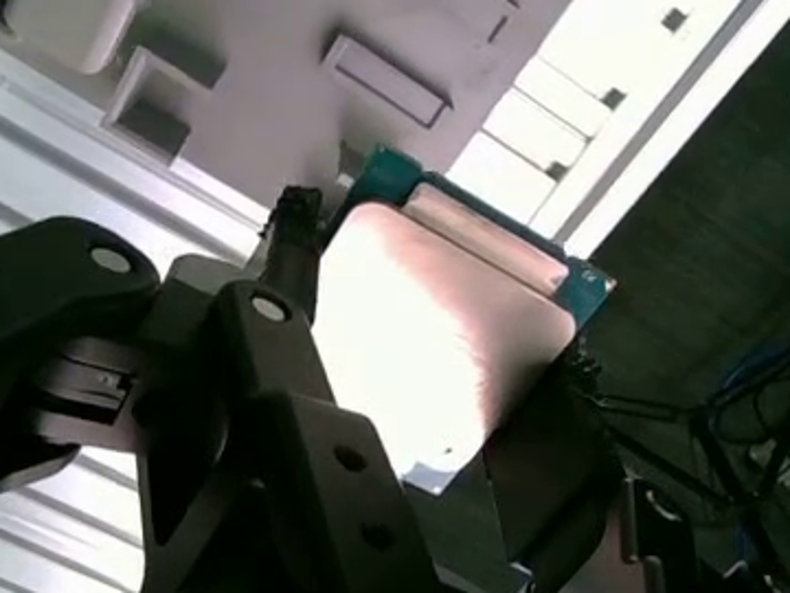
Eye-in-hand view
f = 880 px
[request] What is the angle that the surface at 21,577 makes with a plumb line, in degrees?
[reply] 90 degrees.
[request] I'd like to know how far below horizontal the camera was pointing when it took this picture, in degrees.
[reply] 63 degrees.
